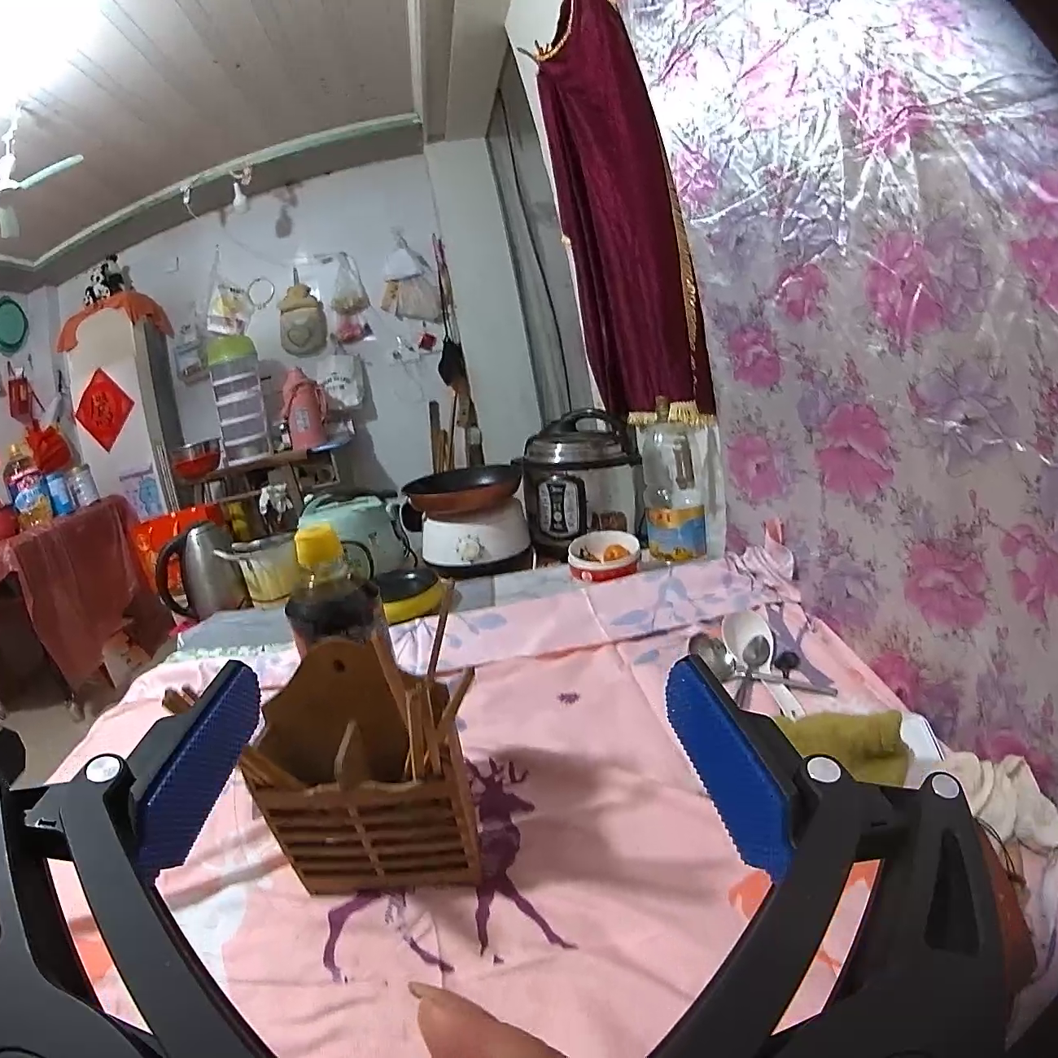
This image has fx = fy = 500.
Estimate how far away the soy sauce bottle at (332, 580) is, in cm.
35.2
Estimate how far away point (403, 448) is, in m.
2.55
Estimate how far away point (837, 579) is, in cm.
48.4
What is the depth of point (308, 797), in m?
0.28
